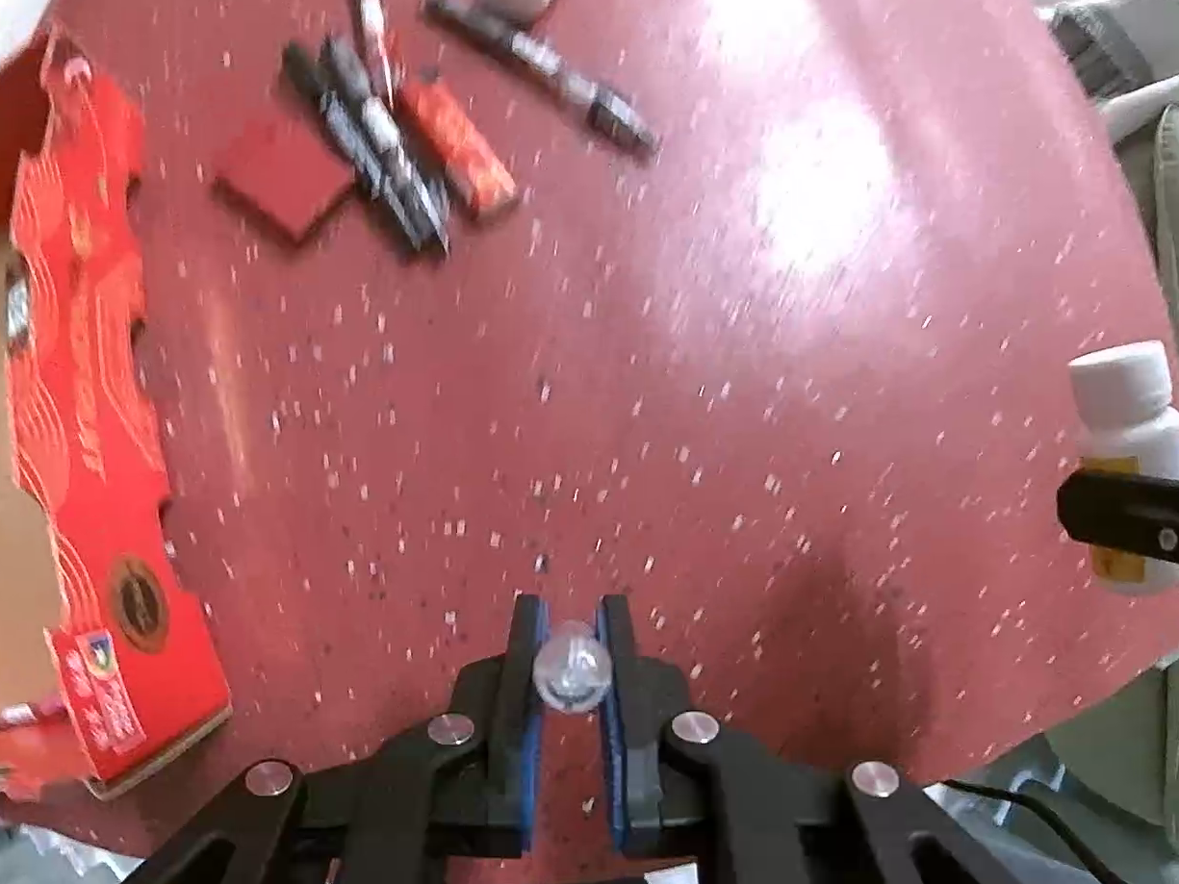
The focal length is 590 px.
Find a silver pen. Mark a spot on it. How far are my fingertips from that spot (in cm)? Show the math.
Where the fingertips would meet: pixel (562, 621), depth ≈ 13.1 cm
Silver pen: pixel (574, 669), depth ≈ 8.3 cm
Forward = object depth - fingertip depth = 8.3 - 13.1 = -4.8 cm
Right of the fingertips ≈ 0.2 cm
Down from the fingertips ≈ -0.5 cm
Straight-line distance = √(forward² + right² + down²) = √((-4.8)² + 0.2² + (-0.5)²) = 4.8 cm
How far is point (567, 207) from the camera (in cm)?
26.9
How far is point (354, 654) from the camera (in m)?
0.255
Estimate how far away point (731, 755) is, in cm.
7.3
